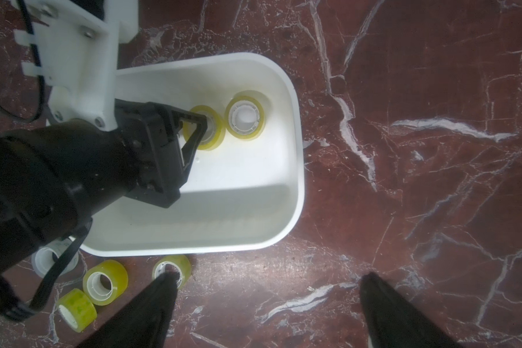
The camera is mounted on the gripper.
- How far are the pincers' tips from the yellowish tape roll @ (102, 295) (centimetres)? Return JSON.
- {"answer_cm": 28.6}
